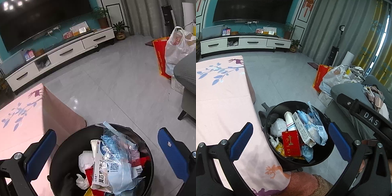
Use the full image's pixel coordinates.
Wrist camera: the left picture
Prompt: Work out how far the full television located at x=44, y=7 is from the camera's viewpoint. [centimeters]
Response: Maybe 147.9cm.

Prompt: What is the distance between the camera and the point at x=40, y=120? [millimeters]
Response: Somewhere near 391mm.

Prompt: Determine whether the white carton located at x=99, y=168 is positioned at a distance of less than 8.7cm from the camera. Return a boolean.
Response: False

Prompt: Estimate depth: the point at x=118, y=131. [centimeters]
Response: It's 27.6cm away.

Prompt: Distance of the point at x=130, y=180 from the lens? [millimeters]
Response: Its depth is about 166mm.

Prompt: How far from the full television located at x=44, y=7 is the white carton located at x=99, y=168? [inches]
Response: approx 89.2in

